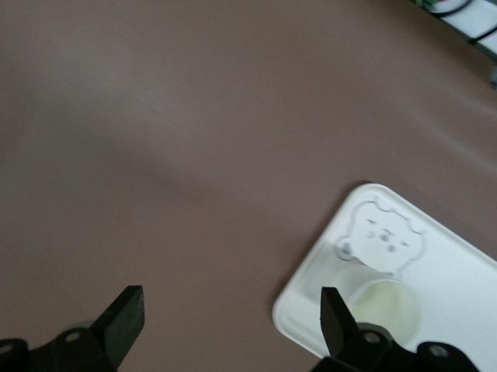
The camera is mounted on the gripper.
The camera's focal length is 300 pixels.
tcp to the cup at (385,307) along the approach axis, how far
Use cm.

Still 18.6 centimeters.

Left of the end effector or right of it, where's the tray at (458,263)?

Going by the photo, right.

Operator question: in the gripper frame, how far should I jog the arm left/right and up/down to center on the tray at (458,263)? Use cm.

Move the gripper 26.8 centimeters to the right and 4.9 centimeters down.

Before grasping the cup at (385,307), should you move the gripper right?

yes

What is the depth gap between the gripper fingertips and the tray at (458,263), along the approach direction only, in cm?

Around 20.3 centimeters to go.

